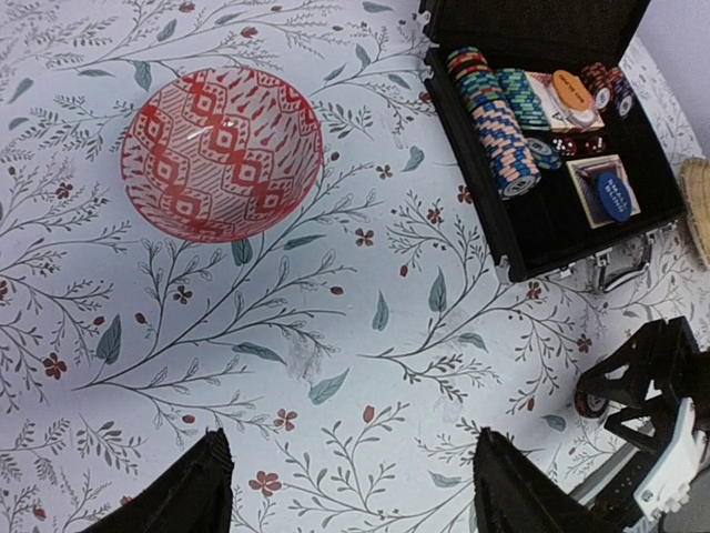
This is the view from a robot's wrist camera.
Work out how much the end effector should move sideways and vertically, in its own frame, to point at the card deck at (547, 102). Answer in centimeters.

Right 18 cm, up 9 cm

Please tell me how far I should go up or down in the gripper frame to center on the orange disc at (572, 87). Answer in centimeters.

Up 11 cm

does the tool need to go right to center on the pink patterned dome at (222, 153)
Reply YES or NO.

NO

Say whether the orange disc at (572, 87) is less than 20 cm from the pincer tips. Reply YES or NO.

NO

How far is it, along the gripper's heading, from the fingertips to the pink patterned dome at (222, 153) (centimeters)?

19 cm

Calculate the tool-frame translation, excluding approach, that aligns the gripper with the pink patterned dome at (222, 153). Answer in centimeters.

Left 9 cm, up 5 cm

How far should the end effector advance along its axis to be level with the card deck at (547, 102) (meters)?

0.28 m

